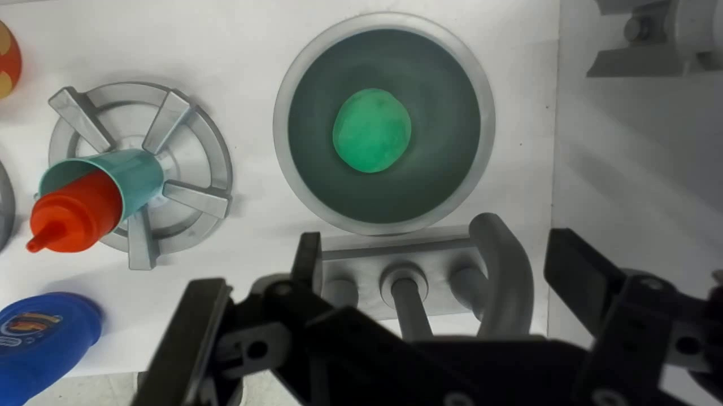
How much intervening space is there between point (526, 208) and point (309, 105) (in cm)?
19.7

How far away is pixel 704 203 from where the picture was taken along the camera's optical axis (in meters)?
0.183

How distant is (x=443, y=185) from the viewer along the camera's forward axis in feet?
1.080

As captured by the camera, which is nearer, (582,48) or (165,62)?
(582,48)

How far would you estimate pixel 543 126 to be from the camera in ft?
1.053

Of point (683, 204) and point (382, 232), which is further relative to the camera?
point (382, 232)

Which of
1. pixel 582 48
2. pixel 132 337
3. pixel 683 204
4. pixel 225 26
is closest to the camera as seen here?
pixel 683 204

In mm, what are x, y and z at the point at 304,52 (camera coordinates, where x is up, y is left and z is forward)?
(114, 43, 310)

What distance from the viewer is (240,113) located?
1.066 feet

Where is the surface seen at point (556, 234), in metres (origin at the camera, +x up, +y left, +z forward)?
(-0.011, -0.072, 0.154)

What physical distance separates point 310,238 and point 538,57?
251 mm

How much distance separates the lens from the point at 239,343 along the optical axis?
110 mm

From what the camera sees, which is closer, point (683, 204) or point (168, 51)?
point (683, 204)

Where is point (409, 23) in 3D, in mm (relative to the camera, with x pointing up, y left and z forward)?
(131, -33, 298)

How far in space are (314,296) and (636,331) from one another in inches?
2.96

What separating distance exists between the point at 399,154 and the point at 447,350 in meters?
0.261

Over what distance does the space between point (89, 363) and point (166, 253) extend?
0.143 m

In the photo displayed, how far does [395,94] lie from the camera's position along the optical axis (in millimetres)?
331

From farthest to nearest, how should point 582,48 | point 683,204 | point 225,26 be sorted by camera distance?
1. point 225,26
2. point 582,48
3. point 683,204

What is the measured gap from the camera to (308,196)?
32.4 centimetres

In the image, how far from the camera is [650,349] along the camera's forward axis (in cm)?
8.4

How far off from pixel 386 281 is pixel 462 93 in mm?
158

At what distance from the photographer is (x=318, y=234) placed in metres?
0.153
